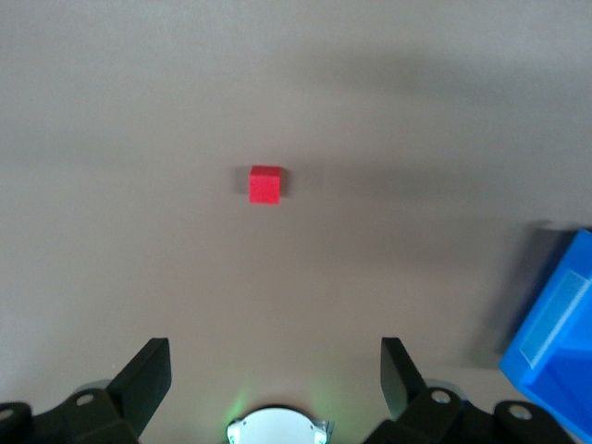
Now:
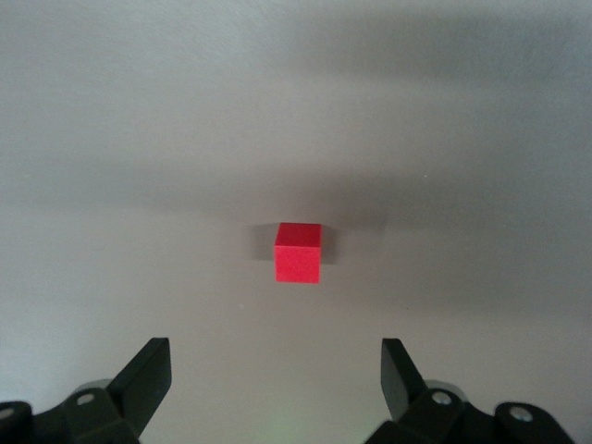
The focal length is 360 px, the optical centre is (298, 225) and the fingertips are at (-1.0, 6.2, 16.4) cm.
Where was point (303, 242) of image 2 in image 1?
[269, 174]
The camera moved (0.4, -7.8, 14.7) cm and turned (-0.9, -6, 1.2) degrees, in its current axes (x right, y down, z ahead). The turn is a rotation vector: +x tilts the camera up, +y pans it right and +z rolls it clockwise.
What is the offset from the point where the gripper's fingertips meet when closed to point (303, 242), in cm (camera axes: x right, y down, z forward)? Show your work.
Same point in image 1: (269, 174)
Lens distortion: small
Corrected for the turn = (269, 174) rotated by (0.9, 6, -1.2) degrees = (306, 169)
Disparity in y = 169 - 242 = -73 px
Pixels from centre = 169 - 225 = -56 px
Depth = (focal length * move down - pixels from centre * move ahead) / disparity = (360 * (-7.8) - (-56) * 14.7) / (-73) = (-2808 - (-823.2)) / (-73) = -1984.8 / (-73) = 27.2 cm
Right of the camera = (x - centre x) * depth / focal length = (303 - 298) * 27.2 / 360 = 0.4 cm
Down from the camera = (y - centre y) * depth / focal length = (242 - 225) * 27.2 / 360 = 1.3 cm
From the fingertips = (right, down, depth) - fingertips = (0.4, 1.3, 27.2) - (-1.0, 6.2, 16.4) = (1.4, -4.9, 10.8) cm
Would closing now pinch that exact spot? no
